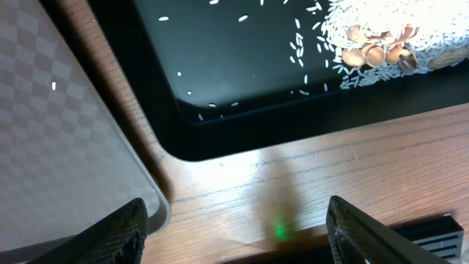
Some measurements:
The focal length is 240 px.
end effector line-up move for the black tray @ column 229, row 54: 0 centimetres to the left, then 5 centimetres up
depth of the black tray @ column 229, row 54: 18 centimetres
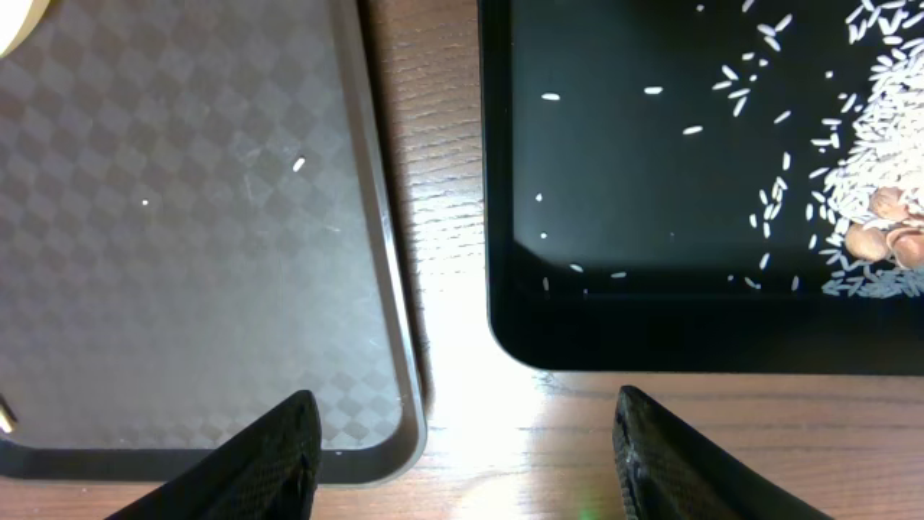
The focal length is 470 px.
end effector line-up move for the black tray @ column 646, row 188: 7 centimetres to the right, then 2 centimetres up
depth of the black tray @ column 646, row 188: 19 centimetres
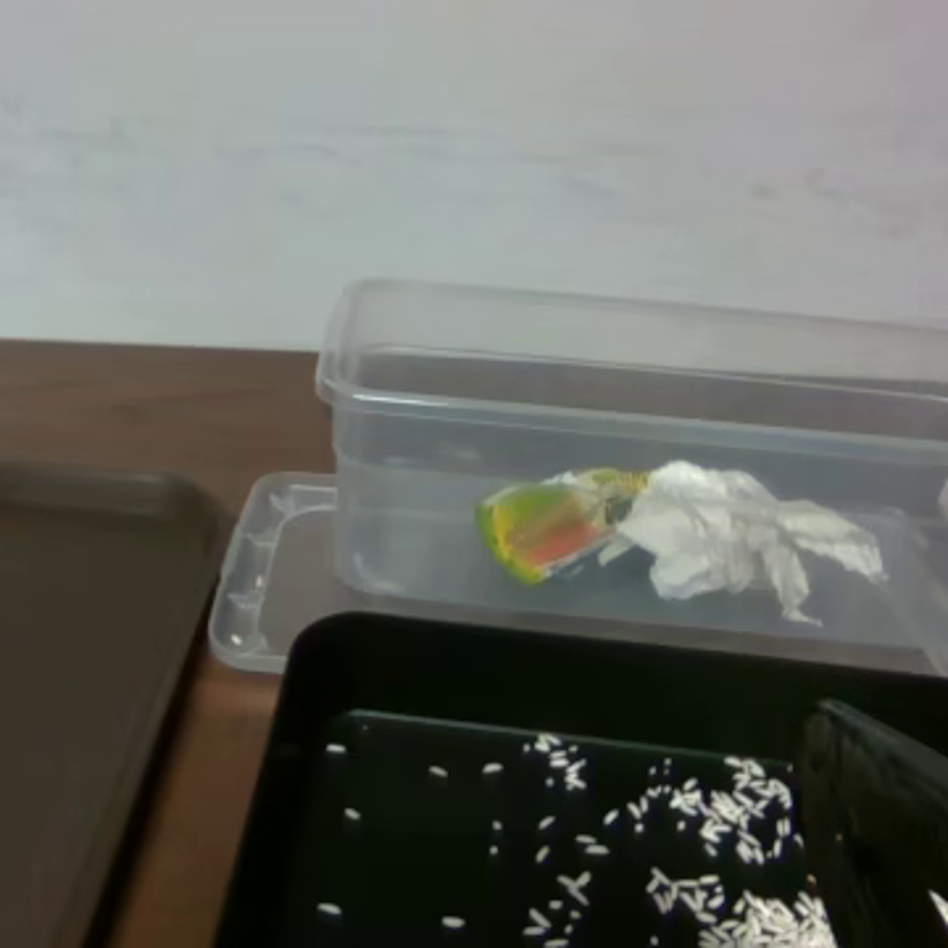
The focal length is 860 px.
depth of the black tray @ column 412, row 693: 32 centimetres
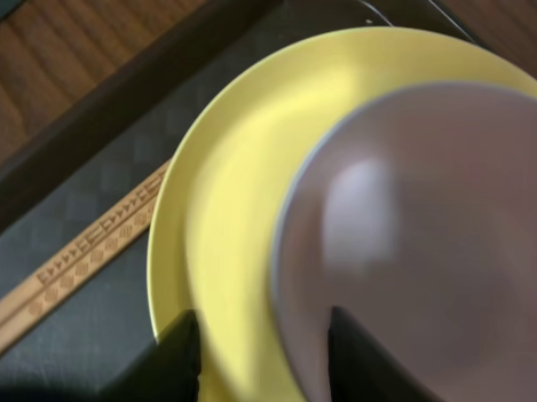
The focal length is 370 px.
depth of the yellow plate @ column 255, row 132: 15 centimetres
